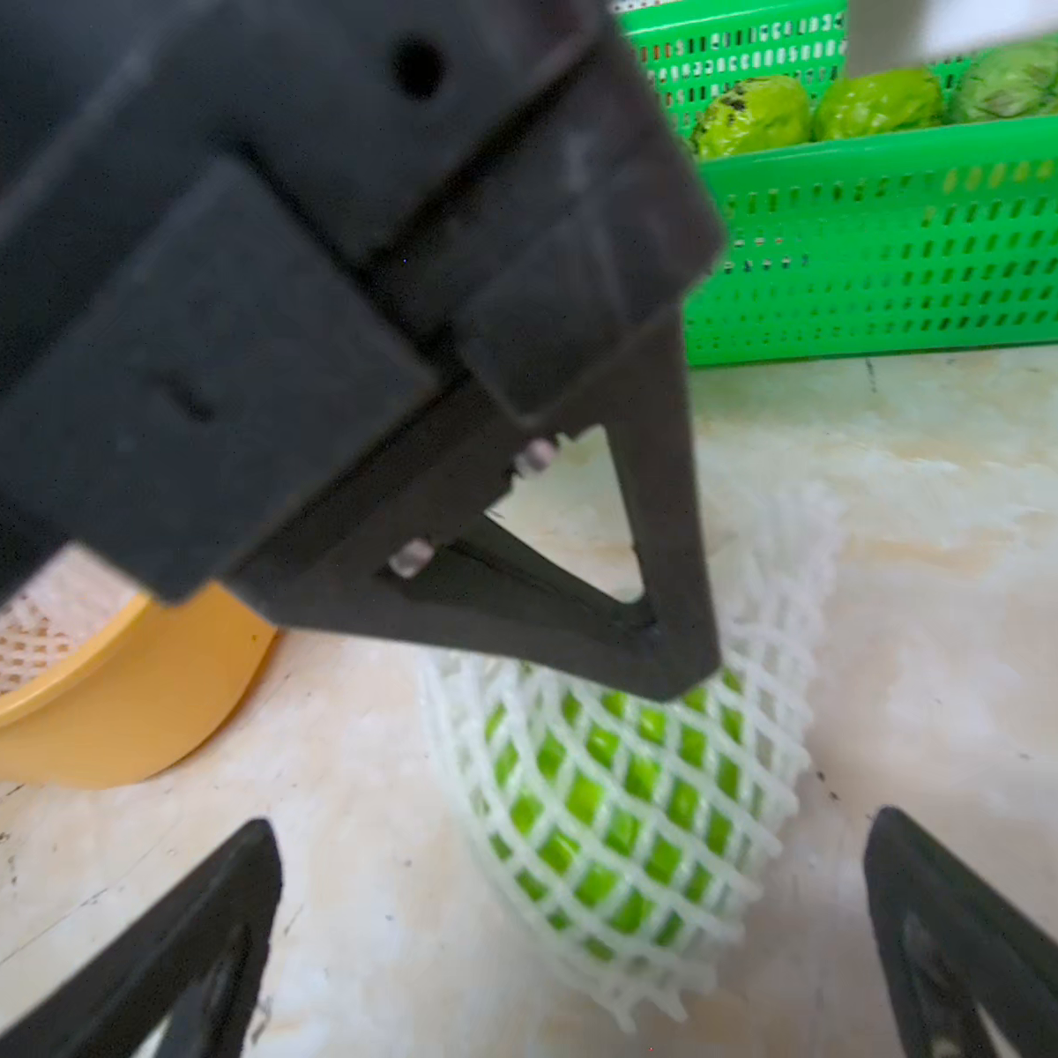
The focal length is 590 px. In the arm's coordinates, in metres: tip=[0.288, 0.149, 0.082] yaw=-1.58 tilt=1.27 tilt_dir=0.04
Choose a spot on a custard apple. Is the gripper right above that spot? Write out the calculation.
Custard apple: pixel (588, 880)
Going straight down, the gripper lands at: (587, 915)
Gap right in the image ≈ 0.001 m
Gap up in the image ≈ 0.005 m
Image right, in the arm's axes = (cos(yaw), sin(yaw)) = (cos(-1.58), sin(-1.58)) = (-0.009, -1.000)
Image up, in the arm's axes = (-sin(yaw), cos(yaw)) = (1.000, -0.009)
Move = gap right × image right + gap up × image up = 0.001 × (-0.009, -1.000) + 0.005 × (1.000, -0.009) = (0.005, -0.001) m
Goal = tip + move = (0.288, 0.149) + (0.005, -0.001) = (0.293, 0.148) m
Length of the move = √(0.005² + (-0.001)²) = 0.005 m
Lined up (within 0.02 m)? 0.005 < 0.02, so yes
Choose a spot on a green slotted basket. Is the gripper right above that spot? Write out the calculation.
Green slotted basket: pixel (992, 230)
Going straight down, the gripper lands at: (587, 915)
Gap right in the image ≈ 0.157 m
Gap up in the image ≈ 0.193 m
Image right, in the arm's axes = (cos(yaw), sin(yaw)) = (cos(-1.58), sin(-1.58)) = (-0.009, -1.000)
Image up, in the arm's axes = (-sin(yaw), cos(yaw)) = (1.000, -0.009)
Move = gap right × image right + gap up × image up = 0.157 × (-0.009, -1.000) + 0.193 × (1.000, -0.009) = (0.192, -0.159) m
Goal = tip + move = (0.288, 0.149) + (0.192, -0.159) = (0.480, -0.010) m
Length of the move = √(0.192² + (-0.159)²) = 0.249 m
Lined up (within 0.02 m)? 0.249 ≥ 0.02, so no
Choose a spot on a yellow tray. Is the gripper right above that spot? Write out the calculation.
Yellow tray: pixel (121, 724)
Going straight down, the gripper lands at: (587, 915)
Gap right in the image ≈ -0.133 m
Gap up in the image ≈ 0.049 m
Image right, in the arm's axes = (cos(yaw), sin(yaw)) = (cos(-1.58), sin(-1.58)) = (-0.009, -1.000)
Image up, in the arm's axes = (-sin(yaw), cos(yaw)) = (1.000, -0.009)
Move = gap right × image right + gap up × image up = -0.133 × (-0.009, -1.000) + 0.049 × (1.000, -0.009) = (0.050, 0.133) m
Goal = tip + move = (0.288, 0.149) + (0.050, 0.133) = (0.338, 0.282) m
Length of the move = √(0.050² + 0.133²) = 0.142 m
Lined up (within 0.02 m)? 0.142 ≥ 0.02, so no
